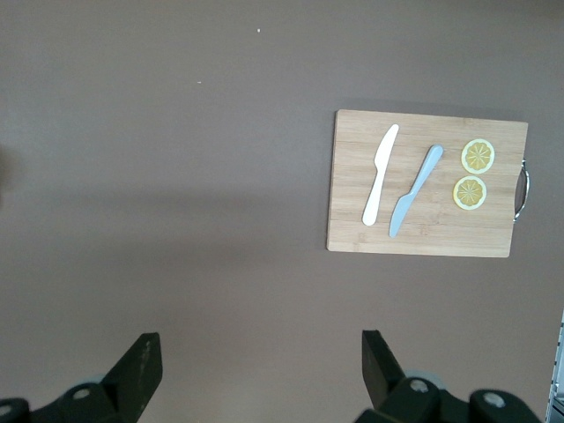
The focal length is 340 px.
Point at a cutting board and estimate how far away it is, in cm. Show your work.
Pixel: (437, 228)
Endpoints: (332, 179), (515, 191)
Size in pixels = sqrt((515 - 332)^2 + (191 - 179)^2) = 183 px
Physical size: about 32.0 cm
Depth = focal length * physical size / size in pixels = 340 * 32.0 / 183 = 59.5 cm
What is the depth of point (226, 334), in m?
0.612
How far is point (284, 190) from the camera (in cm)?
58.4
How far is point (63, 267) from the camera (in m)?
0.583
